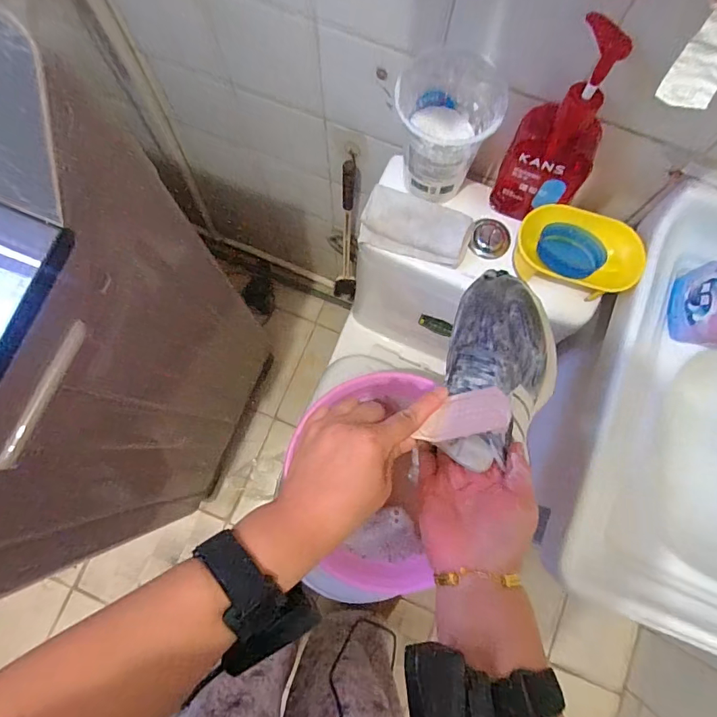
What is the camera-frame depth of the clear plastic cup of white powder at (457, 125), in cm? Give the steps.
Edges: (445, 48), (445, 202)
Actual size parallel to the image plane: about 18.6 cm
Size in pixels = 202 - 48 = 154 px
Focal length: about 440 px
Distance = focal length * actual size / size in pixels = 440 * 18.6 / 154 = 53.1 cm
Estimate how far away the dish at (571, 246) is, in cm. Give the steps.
Edges: (517, 235), (644, 270)
Actual size parallel to the image plane: about 16.4 cm
Size in pixels = sqrt((644 - 517)^2 + (270 - 235)^2) = 132 px
Distance = focal length * actual size / size in pixels = 440 * 16.4 / 132 = 54.7 cm
